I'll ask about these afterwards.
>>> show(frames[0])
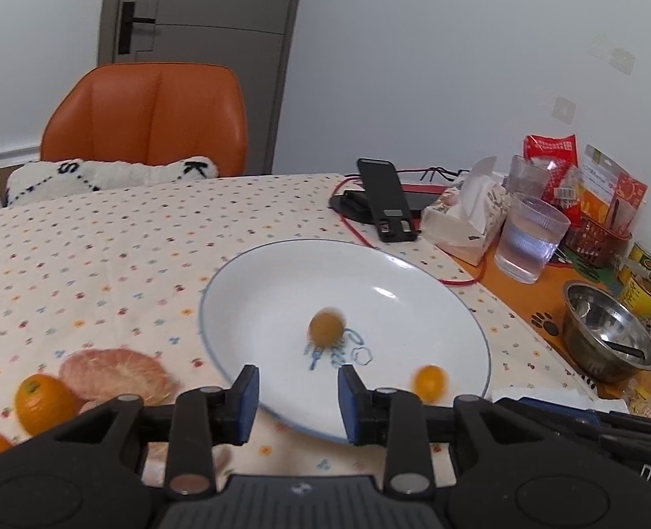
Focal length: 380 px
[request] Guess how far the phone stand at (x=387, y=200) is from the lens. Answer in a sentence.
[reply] From the lens, the phone stand at (x=387, y=200) is about 474 mm away.
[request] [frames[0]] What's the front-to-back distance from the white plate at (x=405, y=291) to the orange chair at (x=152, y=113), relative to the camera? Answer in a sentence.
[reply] The extra depth of the orange chair at (x=152, y=113) over the white plate at (x=405, y=291) is 398 mm.
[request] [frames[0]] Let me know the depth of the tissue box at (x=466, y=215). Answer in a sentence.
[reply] The depth of the tissue box at (x=466, y=215) is 424 mm.
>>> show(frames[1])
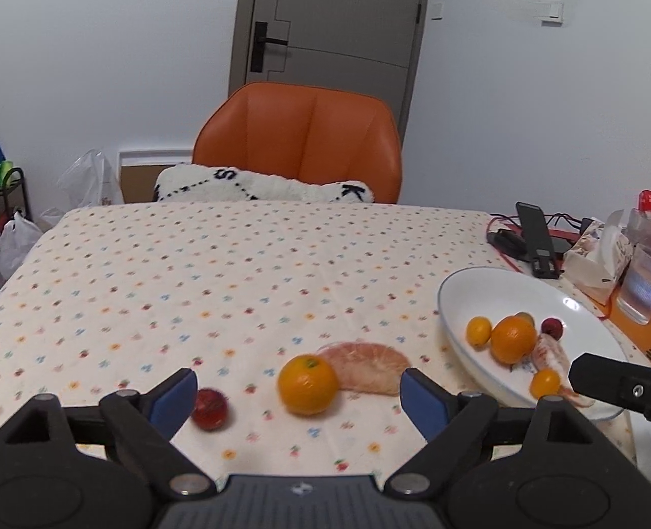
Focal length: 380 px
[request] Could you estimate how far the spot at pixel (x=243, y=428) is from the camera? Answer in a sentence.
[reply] The distance from the camera to the spot at pixel (x=243, y=428) comes out to 211 mm.
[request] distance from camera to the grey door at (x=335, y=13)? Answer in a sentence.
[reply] As far as I can tell, the grey door at (x=335, y=13) is 1441 mm from the camera.
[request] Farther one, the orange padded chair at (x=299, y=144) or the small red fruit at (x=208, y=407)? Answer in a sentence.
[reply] In terms of distance to the camera, between the orange padded chair at (x=299, y=144) and the small red fruit at (x=208, y=407) the larger belongs to the orange padded chair.
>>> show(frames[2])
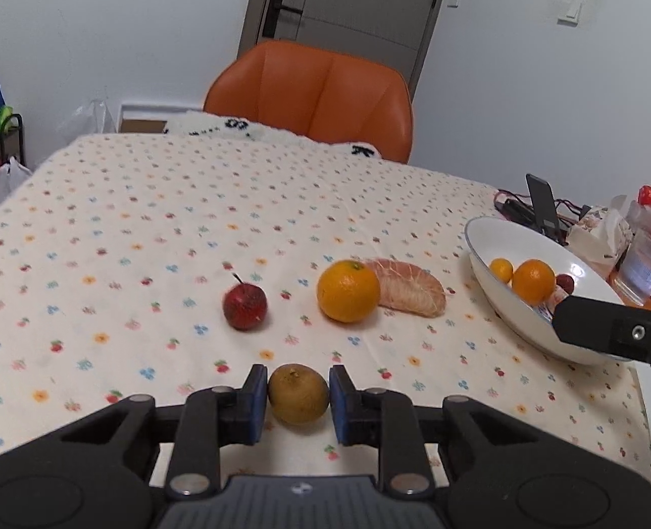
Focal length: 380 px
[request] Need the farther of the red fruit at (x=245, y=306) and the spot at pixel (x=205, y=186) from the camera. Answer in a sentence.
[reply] As for the red fruit at (x=245, y=306) and the spot at pixel (x=205, y=186), the farther away is the spot at pixel (x=205, y=186).
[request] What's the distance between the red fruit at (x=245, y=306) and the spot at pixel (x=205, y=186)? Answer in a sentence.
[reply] distance from the red fruit at (x=245, y=306) to the spot at pixel (x=205, y=186) is roughly 195 mm
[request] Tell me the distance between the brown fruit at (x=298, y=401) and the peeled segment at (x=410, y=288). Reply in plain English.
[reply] Straight-line distance, the brown fruit at (x=298, y=401) to the peeled segment at (x=410, y=288): 143 mm.
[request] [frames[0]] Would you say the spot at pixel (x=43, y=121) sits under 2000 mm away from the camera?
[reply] yes
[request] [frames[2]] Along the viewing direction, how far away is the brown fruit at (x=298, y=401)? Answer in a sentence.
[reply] The camera is separated from the brown fruit at (x=298, y=401) by 136 mm.
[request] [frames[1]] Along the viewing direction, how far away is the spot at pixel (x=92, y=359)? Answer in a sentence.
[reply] The photo places the spot at pixel (x=92, y=359) at a depth of 230 mm.
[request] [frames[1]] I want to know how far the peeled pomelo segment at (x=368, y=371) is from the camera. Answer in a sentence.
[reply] The depth of the peeled pomelo segment at (x=368, y=371) is 253 mm.
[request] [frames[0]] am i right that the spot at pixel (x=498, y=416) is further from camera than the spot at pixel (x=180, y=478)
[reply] yes
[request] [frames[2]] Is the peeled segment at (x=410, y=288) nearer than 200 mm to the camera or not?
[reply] no
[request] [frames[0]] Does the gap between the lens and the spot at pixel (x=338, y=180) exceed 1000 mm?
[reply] no
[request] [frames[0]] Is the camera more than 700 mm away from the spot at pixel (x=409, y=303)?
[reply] no
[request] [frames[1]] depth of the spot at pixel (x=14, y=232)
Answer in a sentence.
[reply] Measured from the camera, the spot at pixel (x=14, y=232) is 1030 mm away.
